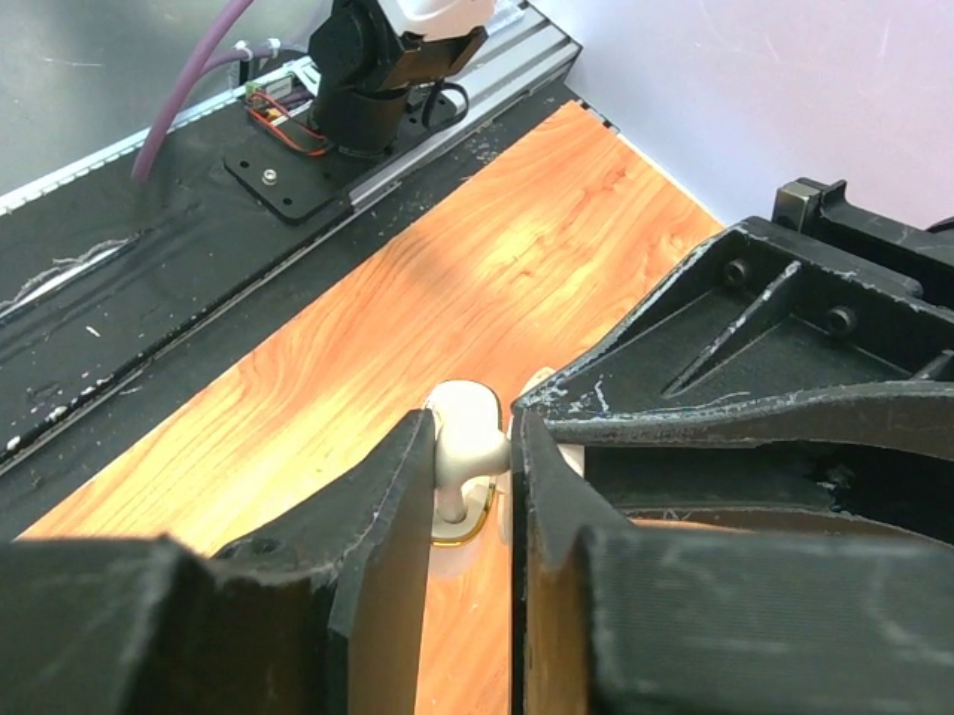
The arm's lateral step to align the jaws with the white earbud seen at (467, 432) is 0.1 cm right.
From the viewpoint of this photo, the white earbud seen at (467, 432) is 14.5 cm away.
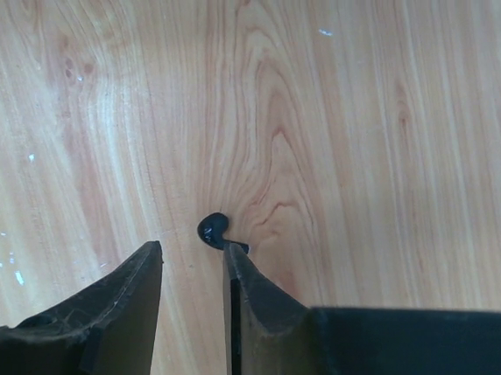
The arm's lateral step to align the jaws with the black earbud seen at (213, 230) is 1.2 cm right.
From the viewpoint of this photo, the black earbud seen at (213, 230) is 21.0 cm away.
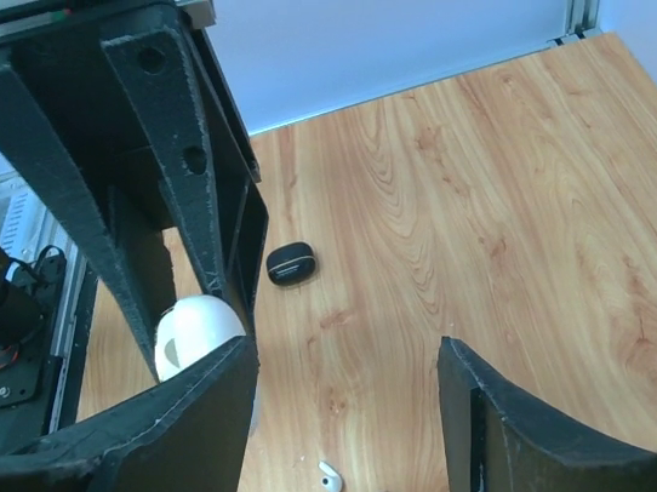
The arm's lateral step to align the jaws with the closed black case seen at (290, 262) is 7.2 cm left.
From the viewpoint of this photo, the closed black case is 55.5 cm away.
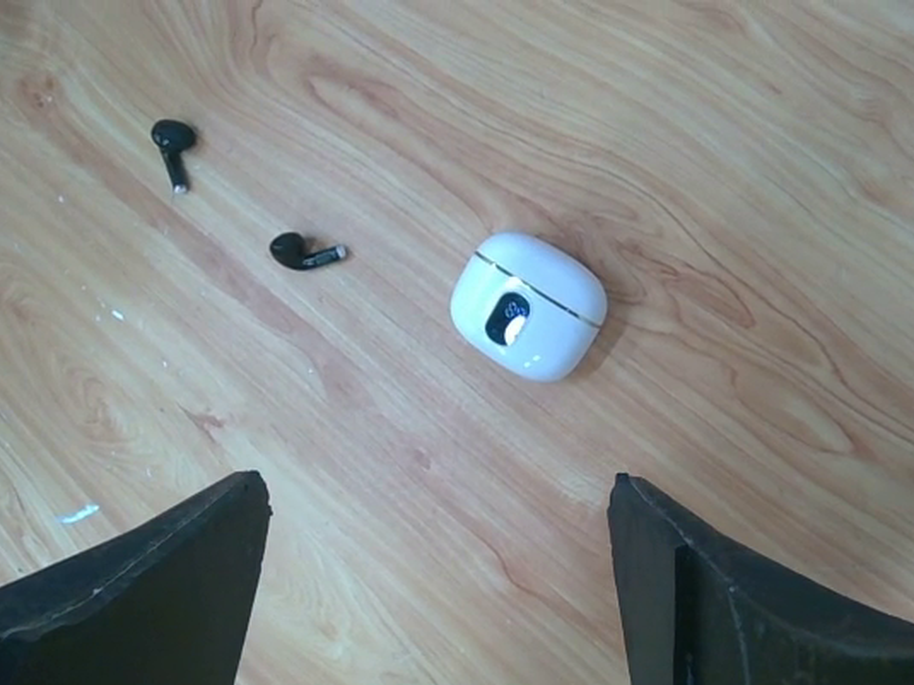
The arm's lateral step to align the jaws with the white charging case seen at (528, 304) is 3.0 cm right.
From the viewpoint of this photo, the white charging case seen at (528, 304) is 25.3 cm away.
